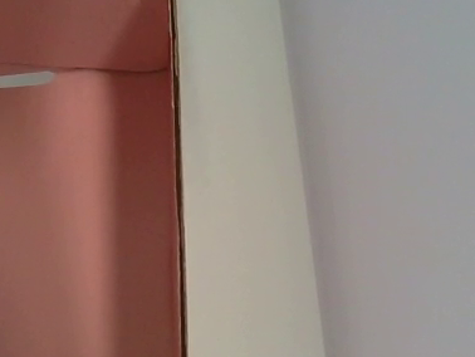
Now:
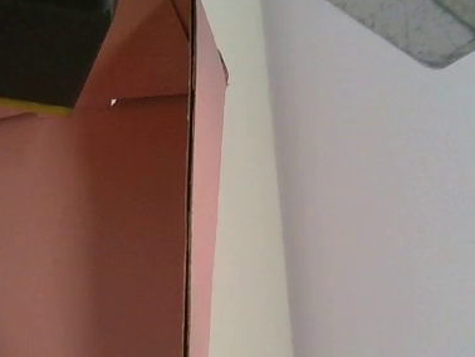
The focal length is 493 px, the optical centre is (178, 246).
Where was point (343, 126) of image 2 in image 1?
[377, 153]
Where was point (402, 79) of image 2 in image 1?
[440, 101]
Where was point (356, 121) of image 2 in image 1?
[391, 147]
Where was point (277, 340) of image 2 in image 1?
out of view
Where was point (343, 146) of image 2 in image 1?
[378, 174]
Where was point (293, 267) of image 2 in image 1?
[328, 306]
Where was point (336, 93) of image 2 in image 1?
[367, 119]
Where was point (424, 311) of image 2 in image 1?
out of view
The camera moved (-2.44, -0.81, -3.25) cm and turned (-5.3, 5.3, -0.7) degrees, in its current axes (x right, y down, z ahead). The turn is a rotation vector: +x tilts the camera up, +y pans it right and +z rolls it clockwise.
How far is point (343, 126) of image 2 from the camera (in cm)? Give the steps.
Same point in image 1: (377, 153)
Lens distortion: small
Corrected for the turn = (377, 153) rotated by (5.3, -5.3, 0.7) degrees = (331, 111)
Shift in y = 111 − 126 = -15 px
Pixels from centre = 111 − 246 = -135 px
Depth = (focal length × move down − pixels from centre × move ahead) / shift = (493 × (-0.81) − (-135) × (-3.25)) / (-15) = (-399.33 − 438.75) / (-15) = -838.08 / (-15) = 55.9 cm
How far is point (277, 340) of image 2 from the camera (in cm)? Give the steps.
Same point in image 1: out of view, so can't triangulate
Estimated depth ≈ 53.4 cm
